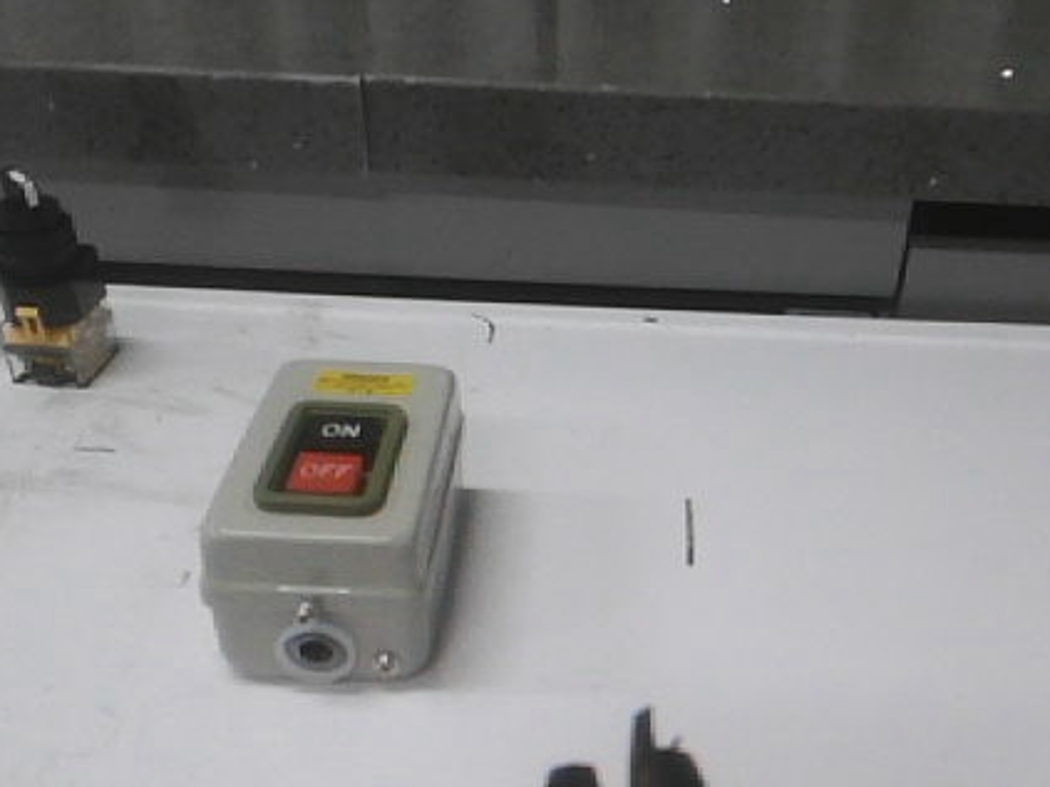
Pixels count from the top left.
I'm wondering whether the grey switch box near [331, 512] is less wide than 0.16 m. Yes
